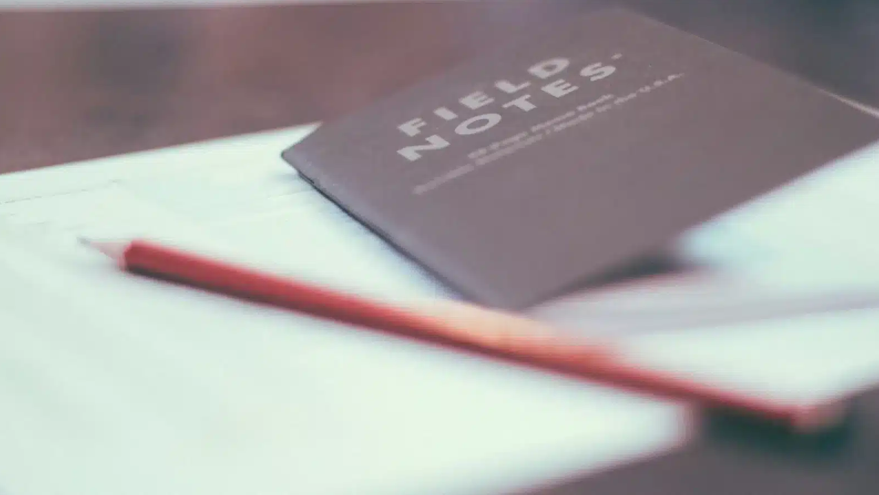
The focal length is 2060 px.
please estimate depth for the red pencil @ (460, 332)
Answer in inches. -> Around 18.0 in.
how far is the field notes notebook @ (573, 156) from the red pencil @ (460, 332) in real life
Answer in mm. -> I'd say 71 mm.
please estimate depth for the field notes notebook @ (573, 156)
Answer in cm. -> Estimated at 50.9 cm.
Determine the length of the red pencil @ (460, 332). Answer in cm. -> close to 17.1 cm
